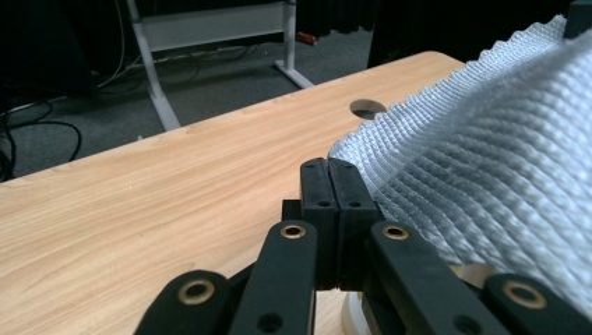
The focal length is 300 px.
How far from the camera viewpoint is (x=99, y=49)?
1.541 meters

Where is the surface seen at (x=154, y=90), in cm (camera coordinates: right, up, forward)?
(-67.2, 36.9, 142.8)

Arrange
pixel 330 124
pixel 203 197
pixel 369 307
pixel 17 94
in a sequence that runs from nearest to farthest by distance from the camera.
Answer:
pixel 369 307 → pixel 203 197 → pixel 330 124 → pixel 17 94

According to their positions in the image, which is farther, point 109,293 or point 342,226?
point 109,293

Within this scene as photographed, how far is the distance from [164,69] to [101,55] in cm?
31.0

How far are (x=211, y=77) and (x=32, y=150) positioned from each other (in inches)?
34.80

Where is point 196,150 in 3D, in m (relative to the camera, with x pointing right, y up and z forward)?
(-0.109, 0.020, 0.331)

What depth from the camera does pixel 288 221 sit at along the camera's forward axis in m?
0.075

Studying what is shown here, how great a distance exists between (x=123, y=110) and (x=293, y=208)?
1599 millimetres

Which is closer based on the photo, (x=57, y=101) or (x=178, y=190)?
(x=178, y=190)

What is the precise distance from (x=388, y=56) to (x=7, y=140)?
165.1cm

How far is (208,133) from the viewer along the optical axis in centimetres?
35.3

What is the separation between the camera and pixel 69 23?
1.068 m

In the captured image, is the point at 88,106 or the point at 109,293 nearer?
the point at 109,293

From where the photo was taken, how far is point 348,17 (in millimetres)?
2264

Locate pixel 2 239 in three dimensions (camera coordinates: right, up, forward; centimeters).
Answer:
(-23.8, -5.8, 24.4)

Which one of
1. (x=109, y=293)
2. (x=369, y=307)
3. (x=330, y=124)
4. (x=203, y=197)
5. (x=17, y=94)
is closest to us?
(x=369, y=307)

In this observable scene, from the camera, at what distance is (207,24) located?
141.9cm

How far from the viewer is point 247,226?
26.3 cm

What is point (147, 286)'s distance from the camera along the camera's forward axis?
22.2 cm

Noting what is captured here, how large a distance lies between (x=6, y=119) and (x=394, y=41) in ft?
5.710

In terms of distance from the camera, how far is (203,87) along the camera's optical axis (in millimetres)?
1634

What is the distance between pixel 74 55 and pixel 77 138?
0.349 meters
